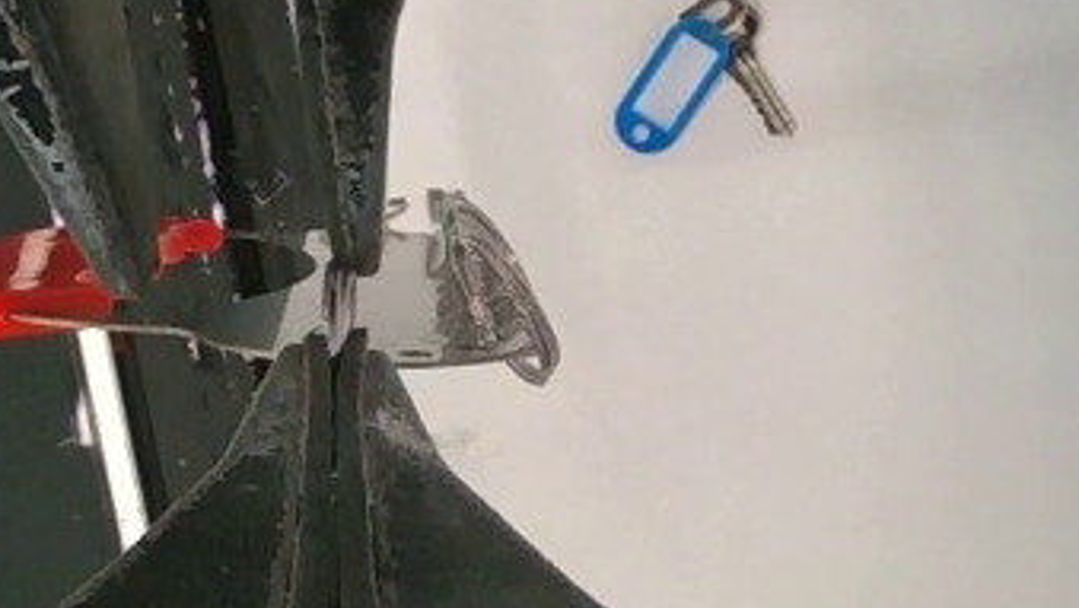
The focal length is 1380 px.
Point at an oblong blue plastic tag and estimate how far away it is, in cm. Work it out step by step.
Position in the image: (689, 62)
Edges: (631, 145), (713, 27)
Size in the image = √((713 - 631)² + (145 - 27)²) = 144 px
Actual size ≈ 4.7 cm
Distance = focal length × actual size / size in the image = 1380 × 4.7 / 144 = 45.0 cm
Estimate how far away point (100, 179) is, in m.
0.141
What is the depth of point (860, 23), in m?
0.451
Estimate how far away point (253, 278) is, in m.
0.478
